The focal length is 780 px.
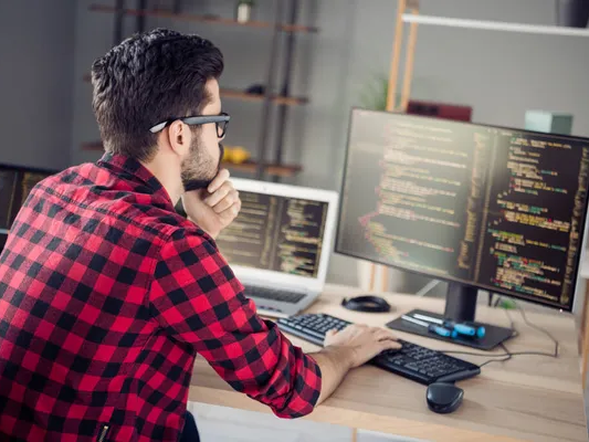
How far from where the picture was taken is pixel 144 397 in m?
1.22

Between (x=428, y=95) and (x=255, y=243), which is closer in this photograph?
(x=255, y=243)

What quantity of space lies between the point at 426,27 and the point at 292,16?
809 millimetres

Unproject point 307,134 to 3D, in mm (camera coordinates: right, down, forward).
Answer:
(85, -553, 4964)

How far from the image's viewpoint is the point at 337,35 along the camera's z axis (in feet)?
15.8

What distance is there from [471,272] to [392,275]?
1.10 metres

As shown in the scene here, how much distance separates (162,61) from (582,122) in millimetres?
3805

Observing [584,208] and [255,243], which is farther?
[255,243]

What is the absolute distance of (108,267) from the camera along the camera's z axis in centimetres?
113

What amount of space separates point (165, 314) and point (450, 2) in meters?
3.95

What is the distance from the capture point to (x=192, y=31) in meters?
4.97

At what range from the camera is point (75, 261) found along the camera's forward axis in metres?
1.15

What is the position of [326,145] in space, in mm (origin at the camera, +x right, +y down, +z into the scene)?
(204, -482, 4956)

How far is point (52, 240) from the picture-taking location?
120cm

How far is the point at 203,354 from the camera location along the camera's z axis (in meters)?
1.20

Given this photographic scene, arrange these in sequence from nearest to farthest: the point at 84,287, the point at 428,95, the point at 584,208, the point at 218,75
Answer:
1. the point at 84,287
2. the point at 218,75
3. the point at 584,208
4. the point at 428,95

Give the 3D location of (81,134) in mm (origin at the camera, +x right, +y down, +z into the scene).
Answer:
(-1434, -583, 5248)

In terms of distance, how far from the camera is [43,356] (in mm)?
1144

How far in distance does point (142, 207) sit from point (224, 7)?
3993mm

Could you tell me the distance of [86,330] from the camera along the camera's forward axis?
3.71 ft

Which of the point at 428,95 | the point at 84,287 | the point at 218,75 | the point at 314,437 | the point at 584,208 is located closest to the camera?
the point at 84,287

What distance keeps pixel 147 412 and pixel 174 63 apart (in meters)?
0.56

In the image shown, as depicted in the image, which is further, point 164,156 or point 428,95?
point 428,95
